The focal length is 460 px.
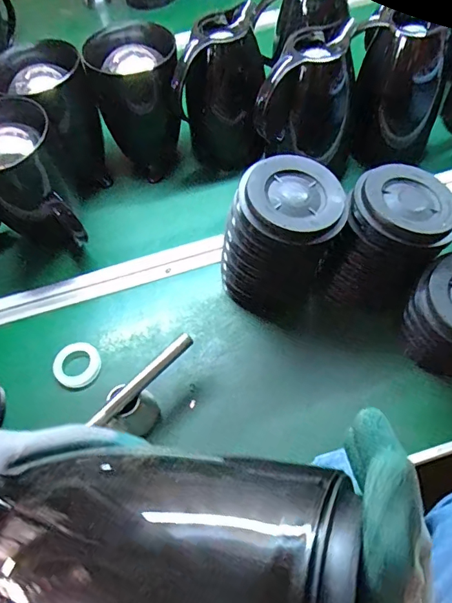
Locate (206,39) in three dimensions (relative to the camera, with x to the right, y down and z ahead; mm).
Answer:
(-26, -350, 614)

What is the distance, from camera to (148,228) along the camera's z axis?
2.464 feet

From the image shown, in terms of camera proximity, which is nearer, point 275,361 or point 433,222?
point 433,222

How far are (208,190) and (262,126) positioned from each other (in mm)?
155

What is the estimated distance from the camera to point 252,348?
0.593m

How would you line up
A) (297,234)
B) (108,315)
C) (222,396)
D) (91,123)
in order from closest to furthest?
(297,234) → (222,396) → (108,315) → (91,123)

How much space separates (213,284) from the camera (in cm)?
64.0

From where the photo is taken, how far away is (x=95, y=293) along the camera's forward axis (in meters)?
0.649

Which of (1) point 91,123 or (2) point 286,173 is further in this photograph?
(1) point 91,123

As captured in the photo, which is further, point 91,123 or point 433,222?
point 91,123

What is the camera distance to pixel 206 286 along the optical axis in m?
0.638

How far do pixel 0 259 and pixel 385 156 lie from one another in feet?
2.043

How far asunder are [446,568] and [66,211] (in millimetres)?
564

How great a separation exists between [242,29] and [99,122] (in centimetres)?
24.9

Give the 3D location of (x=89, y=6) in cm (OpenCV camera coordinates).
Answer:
(-31.5, -68.1, 106.0)

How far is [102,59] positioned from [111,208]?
217 millimetres

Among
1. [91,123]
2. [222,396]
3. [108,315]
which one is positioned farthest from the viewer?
[91,123]

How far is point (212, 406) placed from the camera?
0.554m

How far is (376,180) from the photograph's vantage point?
527 millimetres

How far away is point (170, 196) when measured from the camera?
765 millimetres

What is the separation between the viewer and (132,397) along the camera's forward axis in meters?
0.509

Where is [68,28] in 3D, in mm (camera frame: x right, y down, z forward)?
(-375, -650, 1091)

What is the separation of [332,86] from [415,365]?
1.252 feet
